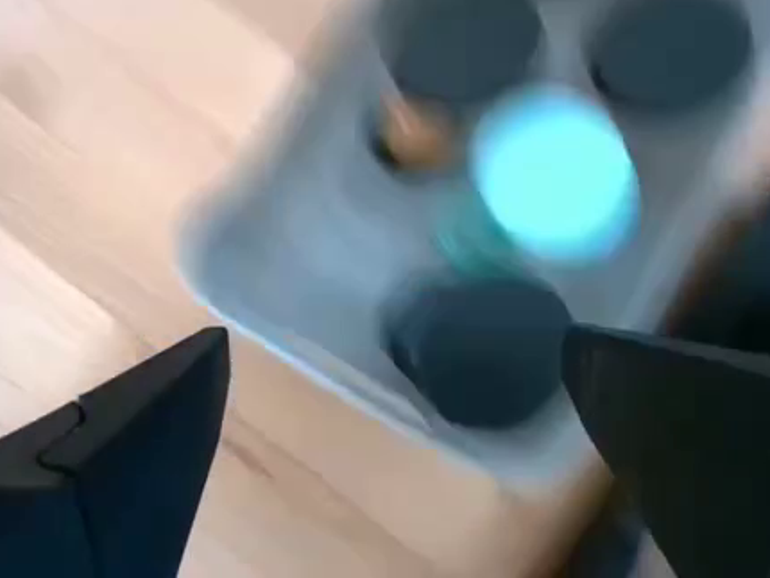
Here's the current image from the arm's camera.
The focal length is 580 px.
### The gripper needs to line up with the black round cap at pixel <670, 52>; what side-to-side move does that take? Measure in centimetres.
About 8.3 cm to the right.

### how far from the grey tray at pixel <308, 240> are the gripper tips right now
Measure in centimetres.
Close to 15.5 cm.

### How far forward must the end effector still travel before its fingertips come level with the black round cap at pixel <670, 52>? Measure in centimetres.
The black round cap at pixel <670, 52>: 8.2 cm.

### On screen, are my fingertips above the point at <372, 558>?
Yes.

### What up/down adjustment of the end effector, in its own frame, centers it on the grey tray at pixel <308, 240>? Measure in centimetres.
You'd move 3.0 cm down.

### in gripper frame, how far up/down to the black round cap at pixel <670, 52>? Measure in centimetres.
You'd move 5.1 cm up.

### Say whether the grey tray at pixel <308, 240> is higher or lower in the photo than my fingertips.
The grey tray at pixel <308, 240> is higher in the photo.

